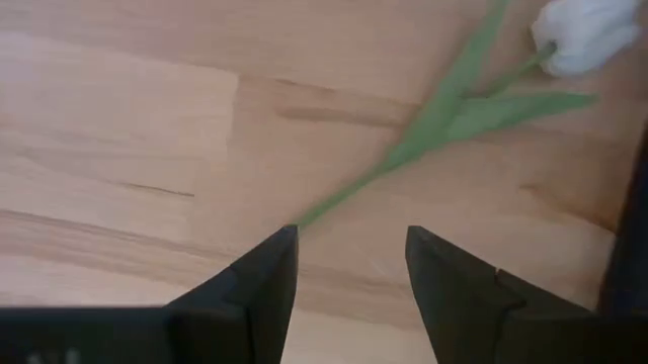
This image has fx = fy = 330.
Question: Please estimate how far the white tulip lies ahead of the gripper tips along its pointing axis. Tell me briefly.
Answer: 2.5 inches more.

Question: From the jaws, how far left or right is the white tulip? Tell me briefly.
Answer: Looks like 4.3 inches right.

